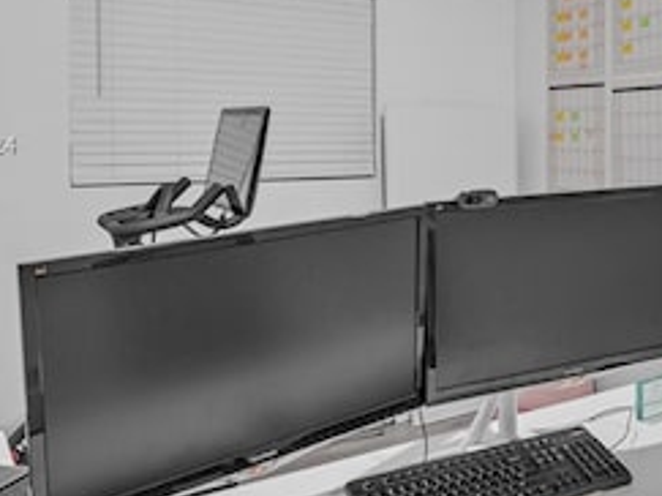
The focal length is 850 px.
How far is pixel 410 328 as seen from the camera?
152 centimetres

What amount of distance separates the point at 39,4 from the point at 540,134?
2.46m

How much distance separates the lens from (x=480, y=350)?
157 cm

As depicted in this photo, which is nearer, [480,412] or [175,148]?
[480,412]

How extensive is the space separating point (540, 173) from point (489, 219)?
126 inches

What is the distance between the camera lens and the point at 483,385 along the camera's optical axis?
1.58 metres

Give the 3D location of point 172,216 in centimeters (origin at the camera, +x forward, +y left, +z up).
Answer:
(261, 42, 10)

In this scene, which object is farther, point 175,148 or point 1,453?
point 175,148

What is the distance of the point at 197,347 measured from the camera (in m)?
1.32

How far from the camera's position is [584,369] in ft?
5.36

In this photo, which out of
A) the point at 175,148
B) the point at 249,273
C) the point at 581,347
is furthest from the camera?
the point at 175,148

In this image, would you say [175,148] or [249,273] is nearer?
[249,273]

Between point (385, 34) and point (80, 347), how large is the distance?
340cm

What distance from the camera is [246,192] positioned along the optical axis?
2.72 meters

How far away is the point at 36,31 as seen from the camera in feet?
12.2

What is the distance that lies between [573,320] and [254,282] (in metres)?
0.64

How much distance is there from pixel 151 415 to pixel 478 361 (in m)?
0.58

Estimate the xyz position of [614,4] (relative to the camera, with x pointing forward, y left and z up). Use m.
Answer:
(3.90, -1.38, 1.19)

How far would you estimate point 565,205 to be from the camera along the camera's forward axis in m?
1.57

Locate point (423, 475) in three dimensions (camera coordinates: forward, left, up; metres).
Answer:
(1.51, -0.17, -0.38)

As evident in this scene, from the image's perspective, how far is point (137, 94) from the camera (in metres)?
3.92

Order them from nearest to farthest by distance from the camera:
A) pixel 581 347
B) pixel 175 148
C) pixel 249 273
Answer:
pixel 249 273
pixel 581 347
pixel 175 148

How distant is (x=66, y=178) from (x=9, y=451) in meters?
2.14
